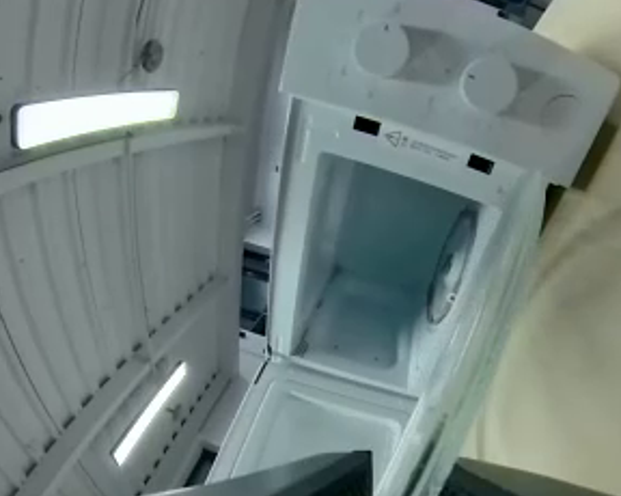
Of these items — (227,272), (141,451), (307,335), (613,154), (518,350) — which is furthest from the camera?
(227,272)

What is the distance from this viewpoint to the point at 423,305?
515 millimetres

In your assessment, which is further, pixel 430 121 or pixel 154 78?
pixel 154 78

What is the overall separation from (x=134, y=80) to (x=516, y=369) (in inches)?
107.24

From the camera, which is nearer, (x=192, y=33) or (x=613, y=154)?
(x=613, y=154)

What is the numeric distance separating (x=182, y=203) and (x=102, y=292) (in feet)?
3.734

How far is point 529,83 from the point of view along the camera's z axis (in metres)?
0.181

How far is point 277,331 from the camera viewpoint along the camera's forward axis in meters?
0.417

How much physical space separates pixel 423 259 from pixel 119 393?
3.050m

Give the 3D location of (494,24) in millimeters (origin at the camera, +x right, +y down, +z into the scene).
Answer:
(110, -153, 175)

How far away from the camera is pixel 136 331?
3.029 metres

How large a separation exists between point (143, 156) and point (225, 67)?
1.231 meters

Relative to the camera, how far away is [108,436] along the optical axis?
8.670 ft

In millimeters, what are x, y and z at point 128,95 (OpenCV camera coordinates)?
(-1071, -874, 1819)

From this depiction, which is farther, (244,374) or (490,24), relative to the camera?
(244,374)

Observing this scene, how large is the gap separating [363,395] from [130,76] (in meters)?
2.562

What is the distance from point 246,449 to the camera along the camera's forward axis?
337 mm

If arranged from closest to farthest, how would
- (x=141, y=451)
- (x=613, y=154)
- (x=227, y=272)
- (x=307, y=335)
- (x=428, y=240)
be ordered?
(x=613, y=154) → (x=307, y=335) → (x=428, y=240) → (x=141, y=451) → (x=227, y=272)

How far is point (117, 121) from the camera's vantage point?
1817mm

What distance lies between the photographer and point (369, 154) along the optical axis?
28.1 centimetres

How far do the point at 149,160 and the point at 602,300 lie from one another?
3.025m

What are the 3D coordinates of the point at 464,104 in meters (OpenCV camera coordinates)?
(0.102, -0.104, 0.206)

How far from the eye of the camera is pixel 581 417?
0.133 metres
